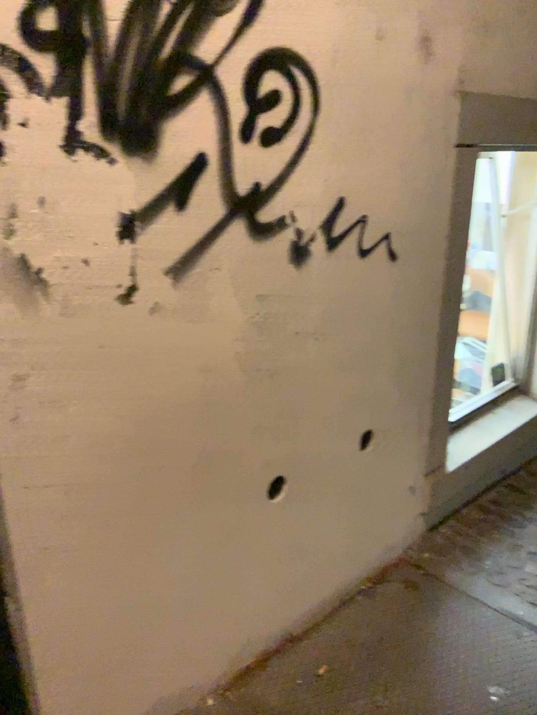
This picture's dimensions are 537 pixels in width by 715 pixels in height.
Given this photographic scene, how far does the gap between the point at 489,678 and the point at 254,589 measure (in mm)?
688

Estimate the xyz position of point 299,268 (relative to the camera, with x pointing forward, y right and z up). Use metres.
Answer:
(1.47, 0.08, 0.20)

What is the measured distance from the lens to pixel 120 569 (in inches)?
49.9

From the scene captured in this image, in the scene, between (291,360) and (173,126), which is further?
(291,360)

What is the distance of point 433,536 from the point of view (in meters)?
2.28

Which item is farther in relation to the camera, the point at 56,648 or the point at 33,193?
the point at 56,648

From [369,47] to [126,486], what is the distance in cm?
118

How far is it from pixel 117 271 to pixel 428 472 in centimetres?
155

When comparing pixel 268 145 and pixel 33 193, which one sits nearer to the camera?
pixel 33 193

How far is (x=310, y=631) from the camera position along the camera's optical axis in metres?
1.77

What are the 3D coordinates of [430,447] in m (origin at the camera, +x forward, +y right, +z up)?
(2.20, 0.60, -0.36)

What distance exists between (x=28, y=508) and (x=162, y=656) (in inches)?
23.0

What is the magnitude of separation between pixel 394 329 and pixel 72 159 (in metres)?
1.15

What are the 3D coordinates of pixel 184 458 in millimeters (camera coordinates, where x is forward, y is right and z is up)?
(1338, -185, -243)

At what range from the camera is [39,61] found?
3.03 ft

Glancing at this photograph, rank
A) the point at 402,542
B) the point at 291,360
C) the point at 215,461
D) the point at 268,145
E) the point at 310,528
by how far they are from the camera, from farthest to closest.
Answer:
the point at 402,542, the point at 310,528, the point at 291,360, the point at 215,461, the point at 268,145

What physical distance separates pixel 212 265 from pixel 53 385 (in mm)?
414

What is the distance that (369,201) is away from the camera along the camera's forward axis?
1.61 m

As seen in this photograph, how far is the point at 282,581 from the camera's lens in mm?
1716

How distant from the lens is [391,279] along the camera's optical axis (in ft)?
5.84

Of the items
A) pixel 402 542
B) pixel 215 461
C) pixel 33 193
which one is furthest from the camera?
pixel 402 542

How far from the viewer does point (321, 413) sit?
1.68 meters

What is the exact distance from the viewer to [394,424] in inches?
78.4
